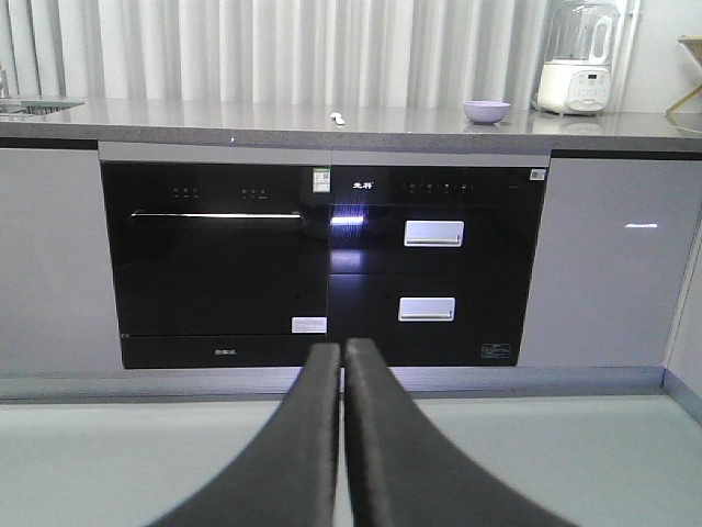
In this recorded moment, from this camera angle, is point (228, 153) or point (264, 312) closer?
point (228, 153)

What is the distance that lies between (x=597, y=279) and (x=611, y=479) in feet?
1.75

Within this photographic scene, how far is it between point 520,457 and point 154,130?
1275 mm

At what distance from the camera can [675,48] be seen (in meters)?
1.97

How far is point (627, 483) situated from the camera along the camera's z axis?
4.527 feet

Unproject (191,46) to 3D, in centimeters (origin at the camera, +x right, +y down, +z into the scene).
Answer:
(-51.9, -67.5, 190.6)

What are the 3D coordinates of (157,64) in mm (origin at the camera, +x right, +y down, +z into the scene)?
(-642, -618, 1919)

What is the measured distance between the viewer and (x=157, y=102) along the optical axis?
1799 mm

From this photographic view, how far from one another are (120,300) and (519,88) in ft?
5.12

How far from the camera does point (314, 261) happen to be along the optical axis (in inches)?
59.36

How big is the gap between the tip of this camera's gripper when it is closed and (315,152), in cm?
130.7

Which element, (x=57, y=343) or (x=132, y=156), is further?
(x=57, y=343)

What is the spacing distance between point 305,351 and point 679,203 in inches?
44.50

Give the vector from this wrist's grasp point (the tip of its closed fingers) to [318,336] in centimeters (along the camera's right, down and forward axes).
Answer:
(-6.3, 25.5, 147.6)

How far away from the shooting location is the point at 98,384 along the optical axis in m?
1.61

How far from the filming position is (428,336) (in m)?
1.62

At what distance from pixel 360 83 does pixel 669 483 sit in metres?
1.51

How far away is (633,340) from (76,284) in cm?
163.1

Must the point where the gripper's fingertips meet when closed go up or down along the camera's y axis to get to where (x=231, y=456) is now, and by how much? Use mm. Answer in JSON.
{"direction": "down", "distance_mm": 536}

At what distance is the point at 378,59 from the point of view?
196.4 centimetres

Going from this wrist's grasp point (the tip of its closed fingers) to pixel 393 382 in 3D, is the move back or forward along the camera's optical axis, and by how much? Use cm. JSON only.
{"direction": "back", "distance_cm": 2.4}

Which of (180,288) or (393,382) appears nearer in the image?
(393,382)

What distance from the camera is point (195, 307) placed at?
152.8 centimetres

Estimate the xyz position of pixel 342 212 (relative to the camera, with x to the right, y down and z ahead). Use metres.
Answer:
(0.007, -0.074, 1.464)

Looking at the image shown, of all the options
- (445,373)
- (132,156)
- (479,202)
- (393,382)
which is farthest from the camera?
(445,373)

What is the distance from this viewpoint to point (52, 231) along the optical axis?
1.42m

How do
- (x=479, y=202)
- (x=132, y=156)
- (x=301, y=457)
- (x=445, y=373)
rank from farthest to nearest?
(x=445, y=373), (x=479, y=202), (x=132, y=156), (x=301, y=457)
